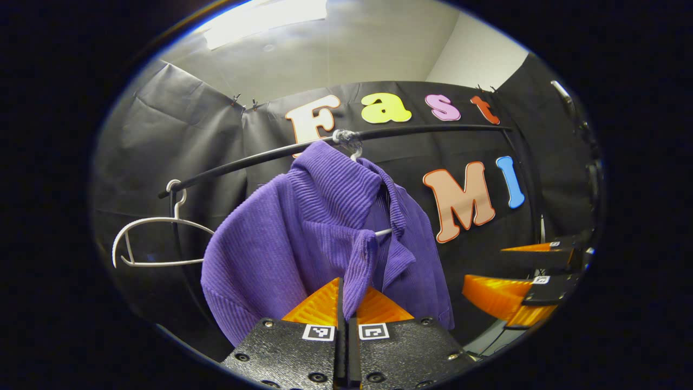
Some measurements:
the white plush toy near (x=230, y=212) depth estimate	Can't see any white plush toy
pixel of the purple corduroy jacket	(x=303, y=227)
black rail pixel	(x=259, y=156)
